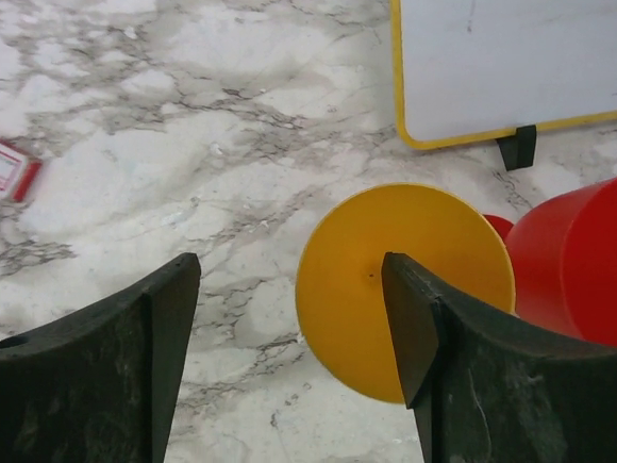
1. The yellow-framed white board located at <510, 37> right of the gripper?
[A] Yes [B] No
A
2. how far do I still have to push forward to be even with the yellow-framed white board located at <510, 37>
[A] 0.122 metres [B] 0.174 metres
B
